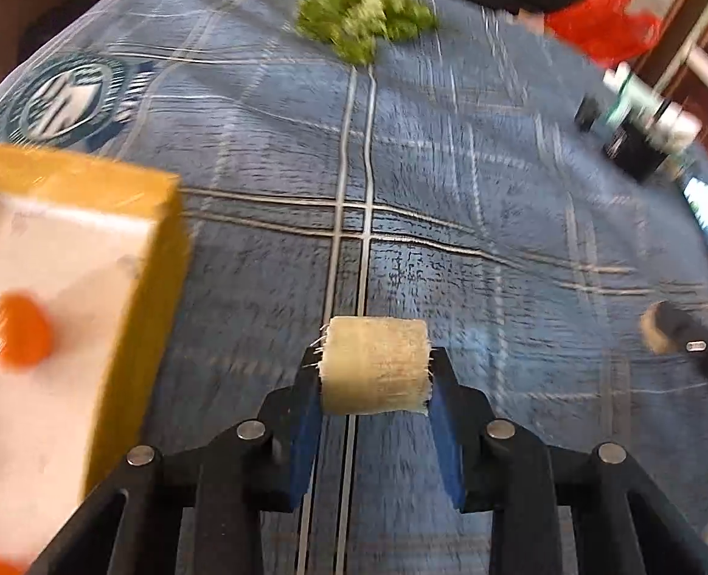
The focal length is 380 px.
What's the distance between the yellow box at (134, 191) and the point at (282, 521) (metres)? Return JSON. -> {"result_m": 0.146}
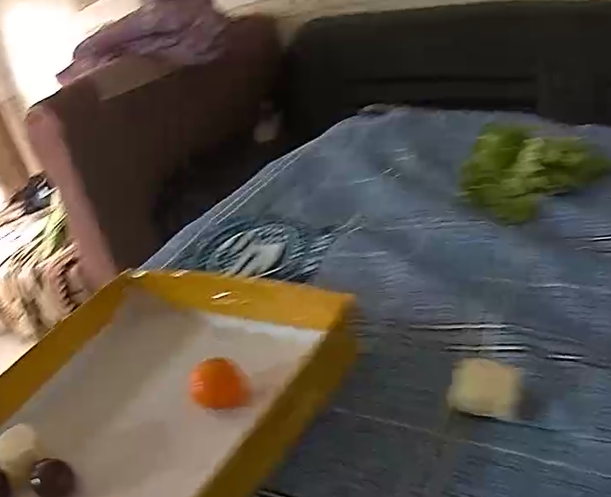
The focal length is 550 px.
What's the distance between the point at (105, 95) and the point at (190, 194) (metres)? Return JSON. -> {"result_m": 0.362}
